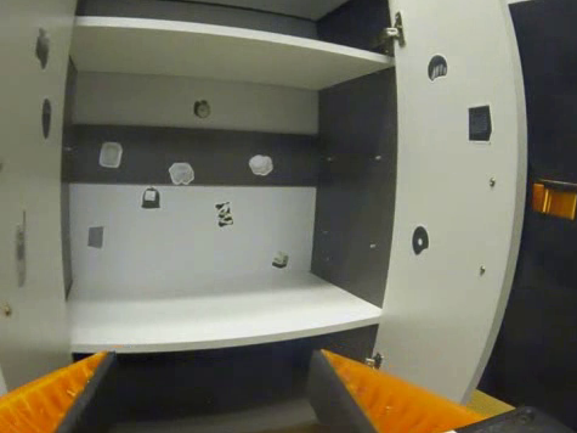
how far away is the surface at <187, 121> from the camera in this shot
Around 679 mm.
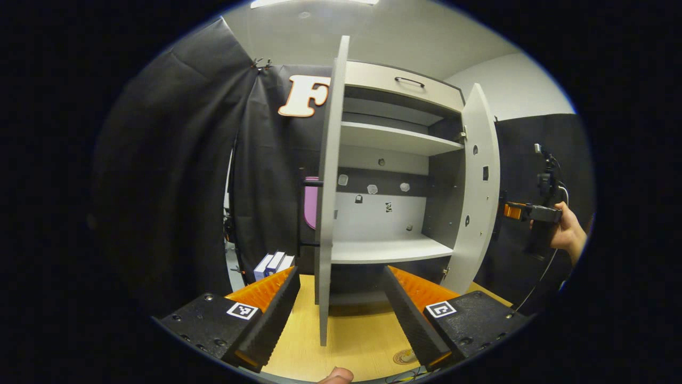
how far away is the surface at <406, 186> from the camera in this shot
Around 743 mm.
